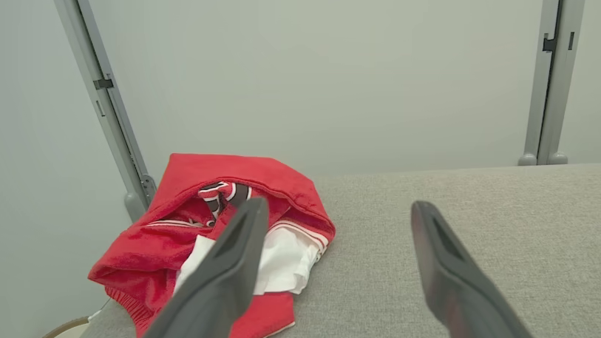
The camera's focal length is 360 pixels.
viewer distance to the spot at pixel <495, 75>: 0.75 m
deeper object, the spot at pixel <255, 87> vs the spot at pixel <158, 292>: the spot at pixel <255, 87>
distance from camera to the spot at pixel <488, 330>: 0.06 m
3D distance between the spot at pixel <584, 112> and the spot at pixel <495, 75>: 0.21 m
